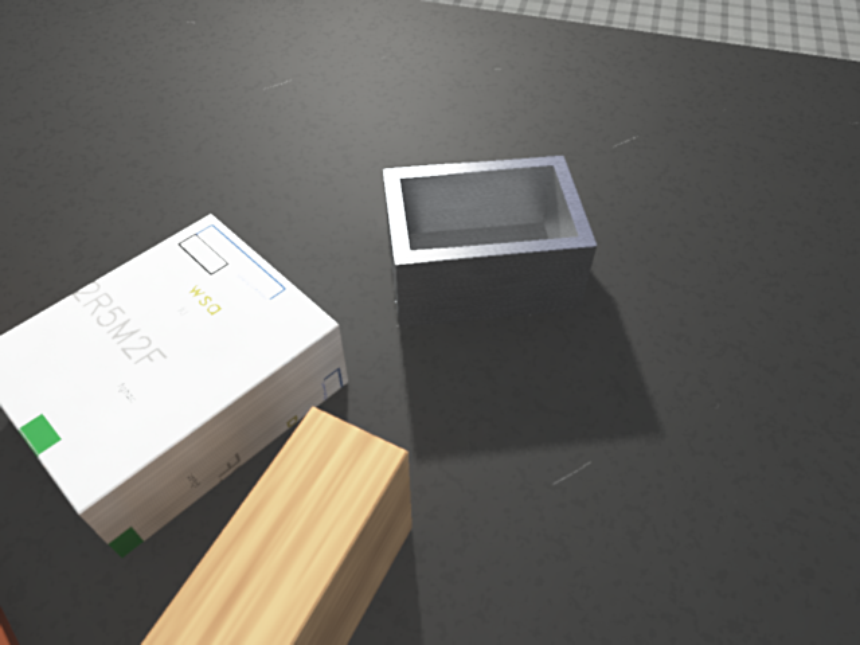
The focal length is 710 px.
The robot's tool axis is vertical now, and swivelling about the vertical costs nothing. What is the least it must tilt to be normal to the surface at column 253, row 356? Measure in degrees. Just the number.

0

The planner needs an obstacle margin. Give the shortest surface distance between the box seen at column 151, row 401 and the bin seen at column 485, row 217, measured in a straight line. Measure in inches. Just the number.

1.7

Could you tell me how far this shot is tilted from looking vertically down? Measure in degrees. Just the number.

38

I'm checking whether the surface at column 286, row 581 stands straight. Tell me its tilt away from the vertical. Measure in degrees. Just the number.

90

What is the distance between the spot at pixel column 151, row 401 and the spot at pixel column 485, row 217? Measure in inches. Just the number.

8.2

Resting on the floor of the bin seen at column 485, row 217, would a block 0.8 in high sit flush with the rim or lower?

yep

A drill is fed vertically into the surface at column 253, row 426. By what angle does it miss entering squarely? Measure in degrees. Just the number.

90

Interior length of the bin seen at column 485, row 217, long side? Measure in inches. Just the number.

3.3

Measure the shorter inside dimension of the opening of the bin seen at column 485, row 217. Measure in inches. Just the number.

2.1

